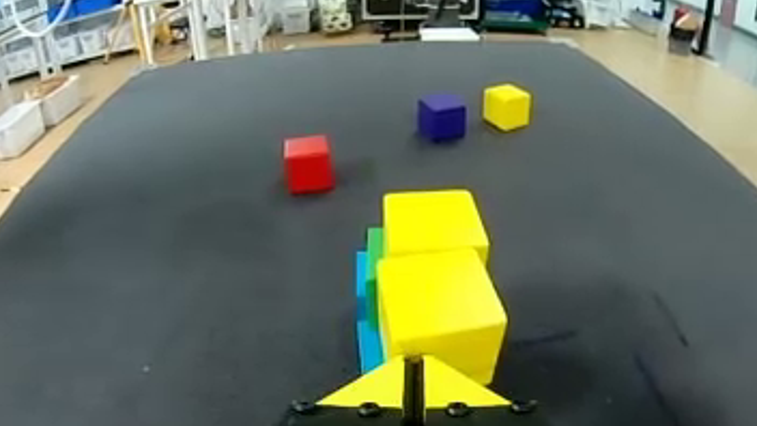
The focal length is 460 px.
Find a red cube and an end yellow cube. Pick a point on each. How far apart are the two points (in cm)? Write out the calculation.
Red cube: pixel (310, 151), depth: about 30.3 cm
End yellow cube: pixel (433, 220), depth: about 14.3 cm
Gap across the image: about 9.1 cm
Depth gap = 30.3 - 14.3 = 16.0 cm
Distance = sqrt(gap across the image^2 + depth gap^2) = sqrt(9.1^2 + 16.0^2) = 18.4 cm
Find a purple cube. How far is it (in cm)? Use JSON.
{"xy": [439, 112], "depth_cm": 36.6}
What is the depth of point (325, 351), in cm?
20.2
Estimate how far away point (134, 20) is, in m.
3.254
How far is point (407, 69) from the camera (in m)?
0.535
